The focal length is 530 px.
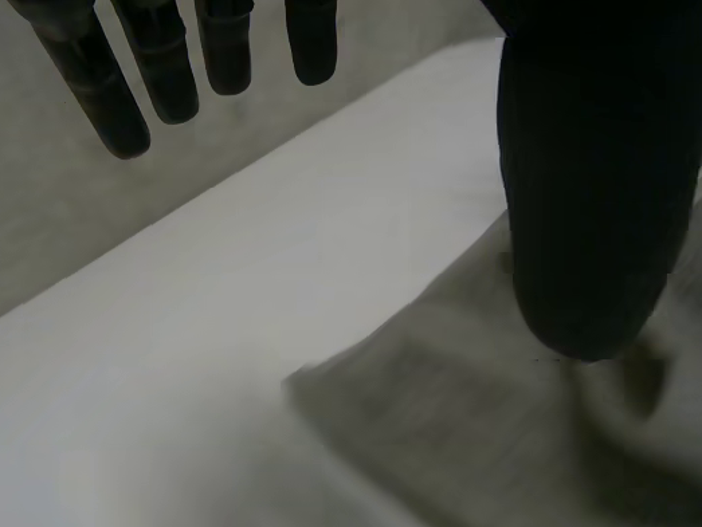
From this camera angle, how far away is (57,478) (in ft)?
1.153

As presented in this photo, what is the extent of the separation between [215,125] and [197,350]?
360 millimetres

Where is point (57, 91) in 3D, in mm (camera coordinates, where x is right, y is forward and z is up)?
(-317, 546, 185)

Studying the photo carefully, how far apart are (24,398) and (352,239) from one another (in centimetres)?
31.7

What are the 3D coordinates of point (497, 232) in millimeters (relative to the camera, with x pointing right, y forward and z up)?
(126, 464, 27)

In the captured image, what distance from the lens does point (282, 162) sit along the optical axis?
0.694 meters

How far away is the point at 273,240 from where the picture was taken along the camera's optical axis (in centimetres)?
53.8

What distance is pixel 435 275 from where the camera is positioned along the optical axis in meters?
0.436

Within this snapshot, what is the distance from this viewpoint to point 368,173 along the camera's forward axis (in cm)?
60.9

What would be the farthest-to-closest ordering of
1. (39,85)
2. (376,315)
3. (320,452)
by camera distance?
(39,85) → (376,315) → (320,452)

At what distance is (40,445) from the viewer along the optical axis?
0.379 m

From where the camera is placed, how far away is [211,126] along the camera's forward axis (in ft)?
2.212

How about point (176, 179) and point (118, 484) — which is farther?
point (176, 179)

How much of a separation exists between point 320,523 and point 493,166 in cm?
40.6

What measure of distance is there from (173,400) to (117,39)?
0.422 meters

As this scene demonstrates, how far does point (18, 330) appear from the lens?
518mm

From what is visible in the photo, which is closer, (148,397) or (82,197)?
(148,397)

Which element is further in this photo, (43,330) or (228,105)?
(228,105)

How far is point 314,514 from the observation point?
0.293 meters

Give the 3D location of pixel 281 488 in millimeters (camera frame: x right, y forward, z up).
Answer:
(-41, 309, -133)

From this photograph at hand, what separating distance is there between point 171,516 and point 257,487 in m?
0.054

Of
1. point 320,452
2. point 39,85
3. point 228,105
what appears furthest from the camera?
point 228,105

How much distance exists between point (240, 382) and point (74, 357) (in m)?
0.181
